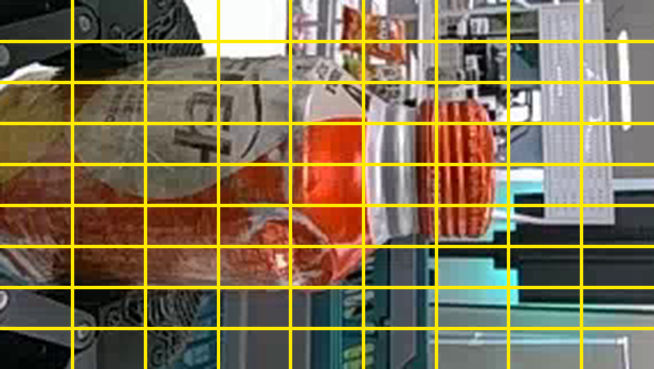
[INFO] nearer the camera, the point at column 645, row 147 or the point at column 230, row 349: The point at column 230, row 349
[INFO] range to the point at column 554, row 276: 1.41 m
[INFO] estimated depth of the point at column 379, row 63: 1.61 m
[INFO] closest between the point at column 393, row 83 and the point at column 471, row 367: The point at column 393, row 83
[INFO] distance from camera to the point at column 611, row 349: 1.93 m
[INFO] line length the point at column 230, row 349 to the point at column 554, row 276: 1.37 m
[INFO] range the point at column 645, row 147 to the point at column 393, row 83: 4.35 m
